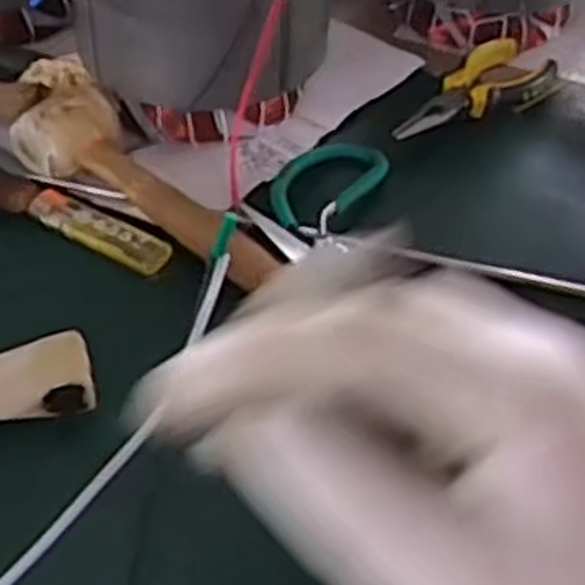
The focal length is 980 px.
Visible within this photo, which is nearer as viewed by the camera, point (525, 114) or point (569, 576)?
point (569, 576)

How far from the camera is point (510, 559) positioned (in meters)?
0.21

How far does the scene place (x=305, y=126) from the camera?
63.4 cm

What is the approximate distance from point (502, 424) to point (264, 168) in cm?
41.3

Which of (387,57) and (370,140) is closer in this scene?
(370,140)

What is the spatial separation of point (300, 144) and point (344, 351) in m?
0.43

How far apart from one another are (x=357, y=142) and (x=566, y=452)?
432mm

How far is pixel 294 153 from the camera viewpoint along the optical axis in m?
0.61

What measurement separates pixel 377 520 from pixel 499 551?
26 millimetres

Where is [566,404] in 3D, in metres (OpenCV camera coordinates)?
(0.059, 0.024, 0.210)

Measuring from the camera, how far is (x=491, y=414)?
0.680ft

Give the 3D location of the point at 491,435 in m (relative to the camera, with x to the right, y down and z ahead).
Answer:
(0.042, 0.030, 0.207)

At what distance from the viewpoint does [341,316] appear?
20.4cm

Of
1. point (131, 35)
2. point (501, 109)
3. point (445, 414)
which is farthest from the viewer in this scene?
point (501, 109)

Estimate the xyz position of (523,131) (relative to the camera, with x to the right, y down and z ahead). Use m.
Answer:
(0.157, -0.109, 0.655)

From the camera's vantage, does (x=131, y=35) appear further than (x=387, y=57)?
No

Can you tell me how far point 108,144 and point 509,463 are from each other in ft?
1.37

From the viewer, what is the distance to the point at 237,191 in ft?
1.90

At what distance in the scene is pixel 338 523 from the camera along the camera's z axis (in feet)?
0.70

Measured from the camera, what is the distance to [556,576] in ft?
0.68

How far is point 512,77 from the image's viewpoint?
68.1cm

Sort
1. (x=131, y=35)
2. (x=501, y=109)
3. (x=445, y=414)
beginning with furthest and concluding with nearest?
(x=501, y=109)
(x=131, y=35)
(x=445, y=414)

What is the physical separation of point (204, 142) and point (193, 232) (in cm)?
9.8
